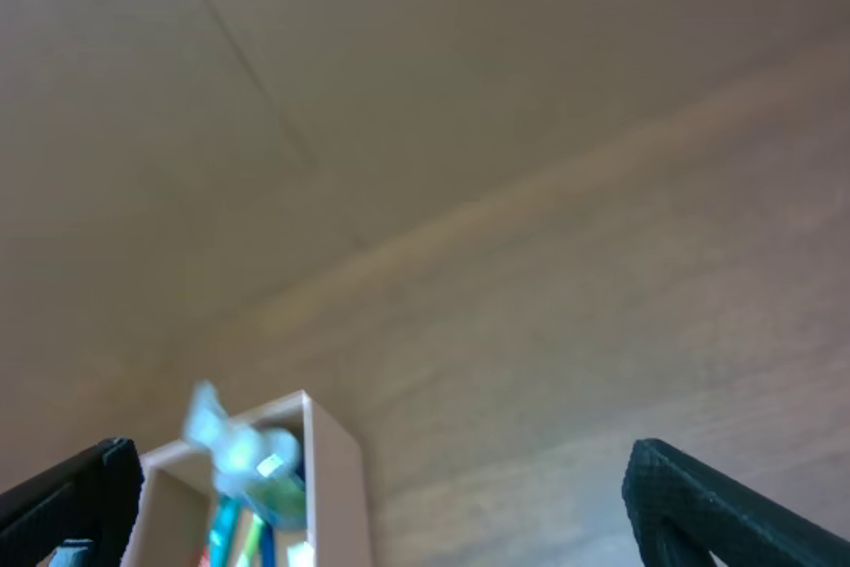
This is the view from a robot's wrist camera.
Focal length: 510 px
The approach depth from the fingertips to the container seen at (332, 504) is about 22.3 centimeters.
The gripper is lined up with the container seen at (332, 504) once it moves 3.5 centimeters to the left and 25.8 centimeters down.
